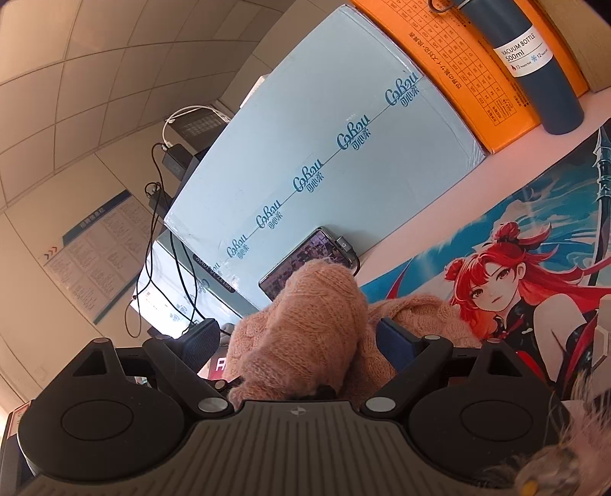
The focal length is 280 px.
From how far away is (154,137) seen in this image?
9.689 feet

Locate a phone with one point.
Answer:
[306, 260]

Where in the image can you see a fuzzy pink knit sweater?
(420, 317)

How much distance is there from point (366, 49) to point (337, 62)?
0.133 feet

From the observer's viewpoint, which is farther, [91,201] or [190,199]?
[91,201]

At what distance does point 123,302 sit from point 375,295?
2274 mm

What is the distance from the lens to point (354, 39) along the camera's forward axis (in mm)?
271

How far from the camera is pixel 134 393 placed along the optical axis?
2.15 inches

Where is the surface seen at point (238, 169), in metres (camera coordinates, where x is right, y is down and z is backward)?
(-0.084, -0.123, -0.400)

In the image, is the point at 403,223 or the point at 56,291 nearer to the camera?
the point at 403,223

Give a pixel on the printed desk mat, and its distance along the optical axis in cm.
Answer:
(535, 214), 17.5 cm

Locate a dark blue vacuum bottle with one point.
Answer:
(542, 65)

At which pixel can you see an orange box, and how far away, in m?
(477, 76), 0.242 m

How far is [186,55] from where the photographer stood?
2.337 metres

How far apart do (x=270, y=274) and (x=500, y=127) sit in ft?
1.350

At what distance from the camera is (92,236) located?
6.667 ft

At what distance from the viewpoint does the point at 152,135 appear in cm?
293.8

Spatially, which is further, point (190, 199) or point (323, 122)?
point (190, 199)

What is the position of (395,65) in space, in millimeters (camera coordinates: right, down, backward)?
(122, -229, -276)

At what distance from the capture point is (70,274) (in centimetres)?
177.5

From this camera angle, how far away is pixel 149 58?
1.904 meters

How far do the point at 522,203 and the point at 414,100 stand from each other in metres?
0.183
